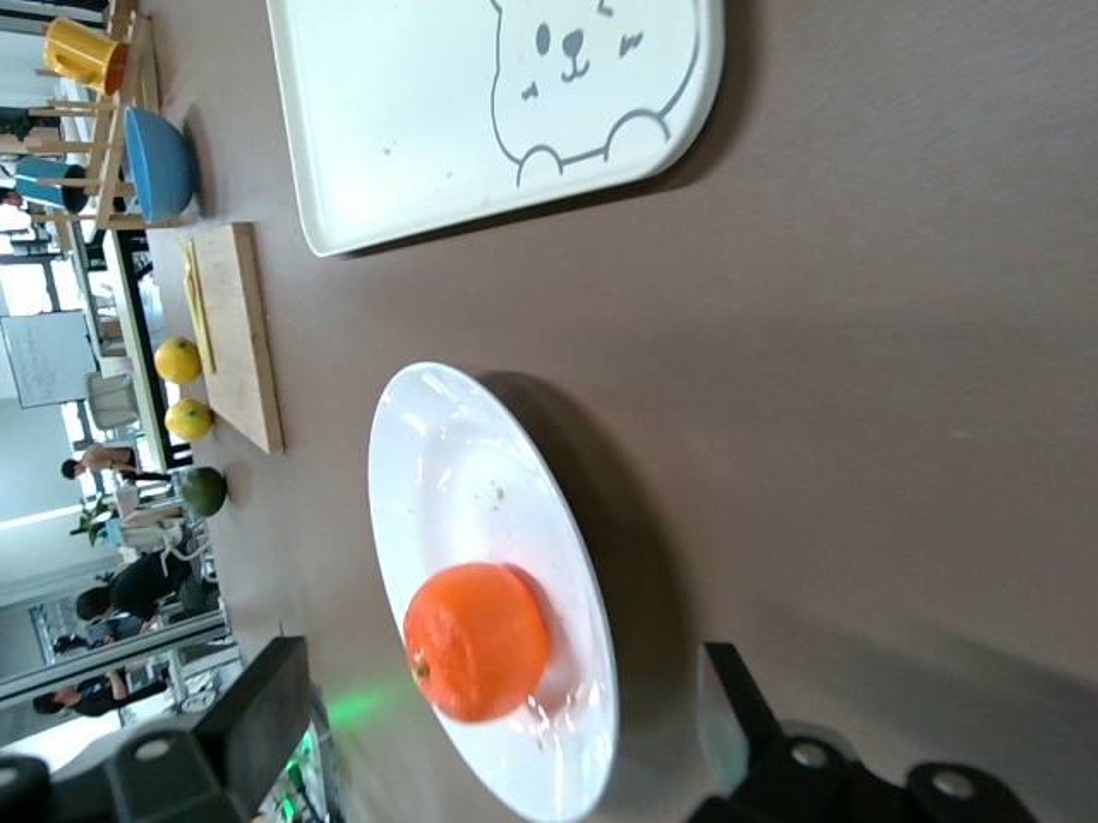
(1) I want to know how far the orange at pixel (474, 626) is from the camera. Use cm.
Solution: Around 30.2 cm.
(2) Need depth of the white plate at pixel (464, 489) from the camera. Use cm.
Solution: It's roughly 36.7 cm from the lens.
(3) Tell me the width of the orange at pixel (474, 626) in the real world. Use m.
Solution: I'd estimate 0.067 m.
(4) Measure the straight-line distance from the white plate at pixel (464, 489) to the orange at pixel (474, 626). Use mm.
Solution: Around 86 mm.
